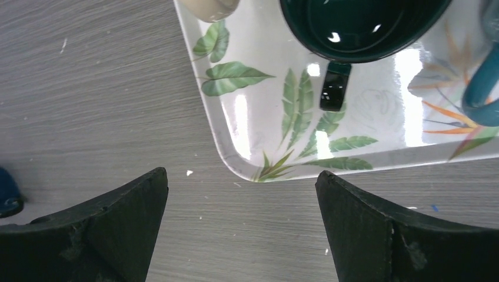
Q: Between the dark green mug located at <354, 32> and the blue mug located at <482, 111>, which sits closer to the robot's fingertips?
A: blue mug
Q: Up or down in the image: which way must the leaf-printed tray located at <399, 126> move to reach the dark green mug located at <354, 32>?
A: up
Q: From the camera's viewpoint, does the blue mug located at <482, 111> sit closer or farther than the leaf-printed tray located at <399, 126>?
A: closer
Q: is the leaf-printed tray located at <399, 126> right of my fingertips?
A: yes
